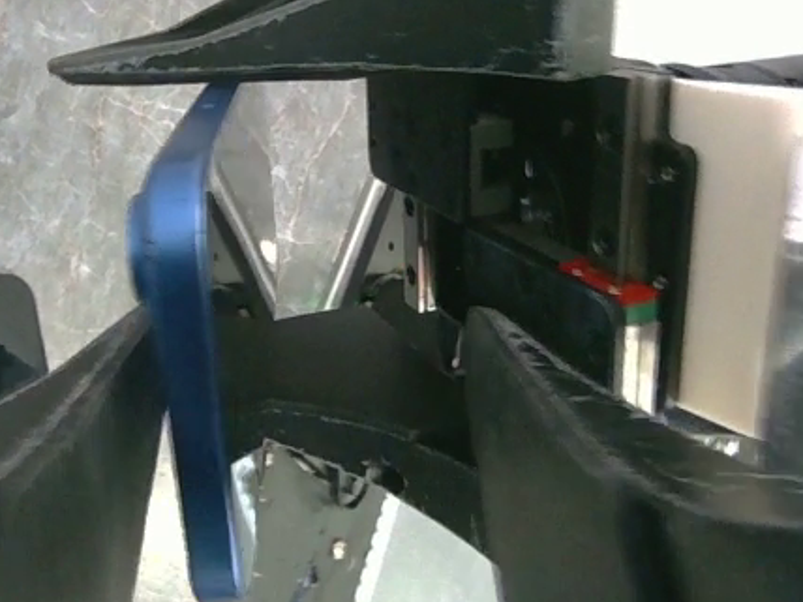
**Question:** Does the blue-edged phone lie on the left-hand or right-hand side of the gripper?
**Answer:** Left.

